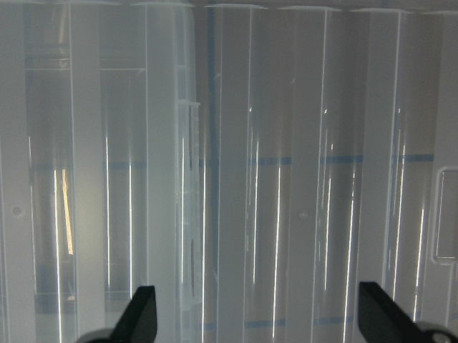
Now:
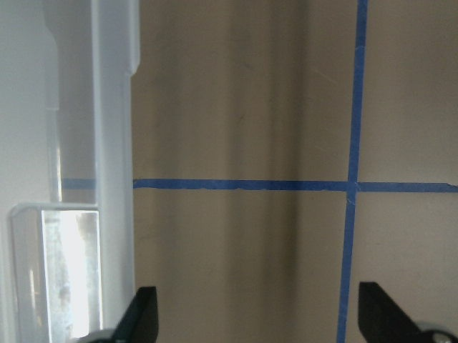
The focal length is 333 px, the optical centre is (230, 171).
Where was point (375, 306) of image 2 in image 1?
on the gripper
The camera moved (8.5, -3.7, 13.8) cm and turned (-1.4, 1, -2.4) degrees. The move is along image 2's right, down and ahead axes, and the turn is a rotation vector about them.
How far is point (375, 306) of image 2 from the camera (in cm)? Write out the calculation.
Same point in image 1: it moves with the camera, so can't triangulate
Estimated depth ≈ 12.6 cm
